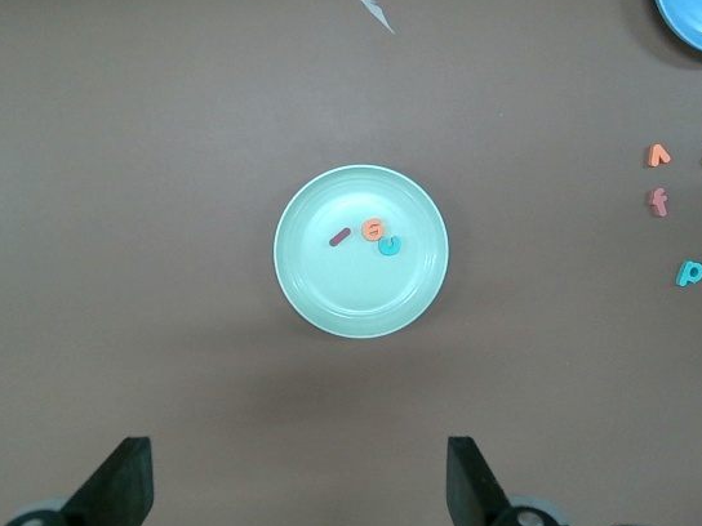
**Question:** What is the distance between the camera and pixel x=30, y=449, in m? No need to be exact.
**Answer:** Approx. 0.60 m.

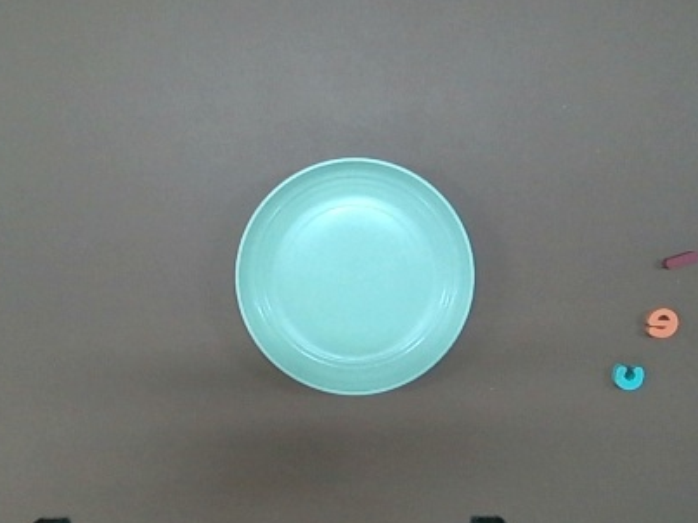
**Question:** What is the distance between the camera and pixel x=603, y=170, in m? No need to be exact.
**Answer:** Approx. 0.58 m.

